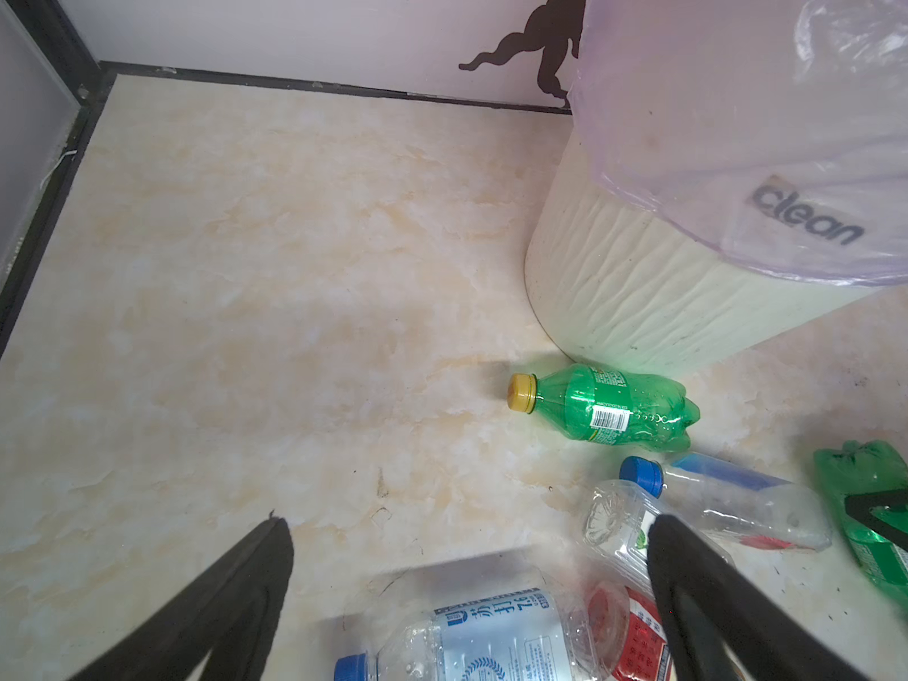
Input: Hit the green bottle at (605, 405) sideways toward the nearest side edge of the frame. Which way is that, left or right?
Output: right
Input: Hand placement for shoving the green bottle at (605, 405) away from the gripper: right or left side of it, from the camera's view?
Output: left
